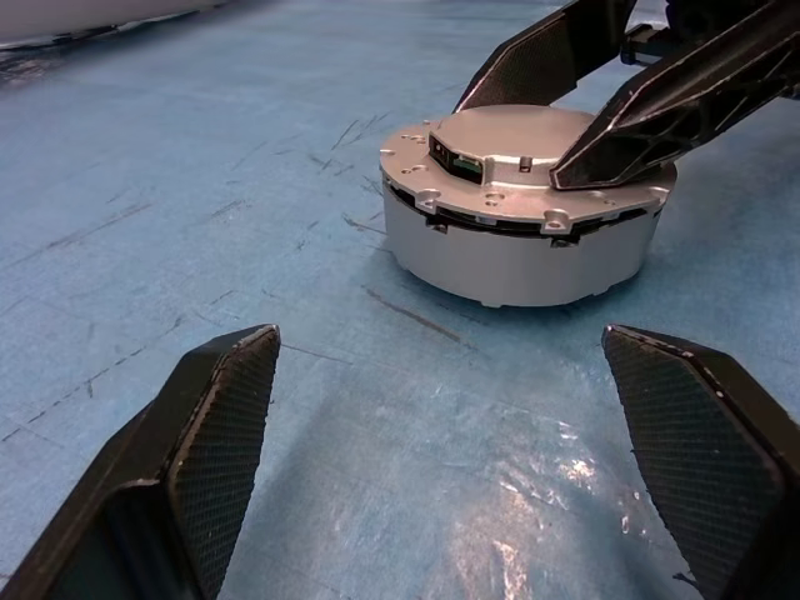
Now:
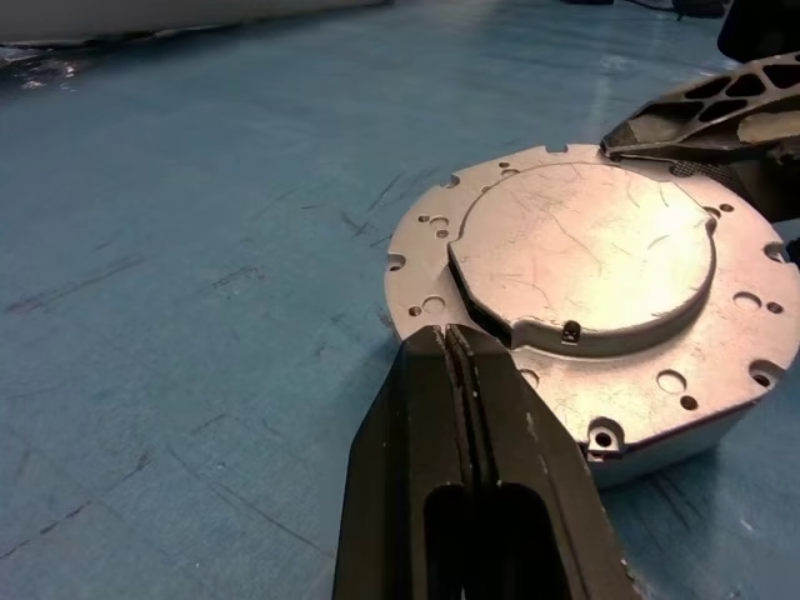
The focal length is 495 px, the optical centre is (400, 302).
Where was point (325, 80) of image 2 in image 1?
[284, 54]
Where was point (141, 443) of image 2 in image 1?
[175, 312]
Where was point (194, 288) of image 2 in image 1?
[195, 217]
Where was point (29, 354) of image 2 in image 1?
[75, 271]
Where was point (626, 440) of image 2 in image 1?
moved
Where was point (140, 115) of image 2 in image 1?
[121, 98]
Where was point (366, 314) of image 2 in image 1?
[334, 219]
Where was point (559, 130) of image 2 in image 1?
hidden
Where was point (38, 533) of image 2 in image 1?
[113, 366]
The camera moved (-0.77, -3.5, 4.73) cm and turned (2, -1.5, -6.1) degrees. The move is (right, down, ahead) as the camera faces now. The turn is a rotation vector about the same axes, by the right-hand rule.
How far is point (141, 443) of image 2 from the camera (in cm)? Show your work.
Match in image 1: (175, 312)
Lens distortion: small
Corrected for the turn = (175, 312) rotated by (-2, 1.5, 6.1) degrees = (190, 306)
Parallax in y = 306 - 443 = -137 px
Pixels from centre = 306 - 302 = 4 px
Depth = (focal length * move down - pixels from centre * move ahead) / parallax = (495 * (-3.5) - 4 * 4.73) / (-137) = (-1732.5 - 18.92) / (-137) = -1751.42 / (-137) = 12.8 cm
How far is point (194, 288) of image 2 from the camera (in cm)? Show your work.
Match in image 1: (195, 217)
Lens distortion: small
Corrected for the turn = (195, 217) rotated by (-2, 1.5, 6.1) degrees = (220, 215)
Parallax in y = 215 - 288 = -73 px
Pixels from centre = 215 - 302 = -87 px
Depth = (focal length * move down - pixels from centre * move ahead) / parallax = (495 * (-3.5) - (-87) * 4.73) / (-73) = (-1732.5 - (-411.51)) / (-73) = -1320.99 / (-73) = 18.1 cm
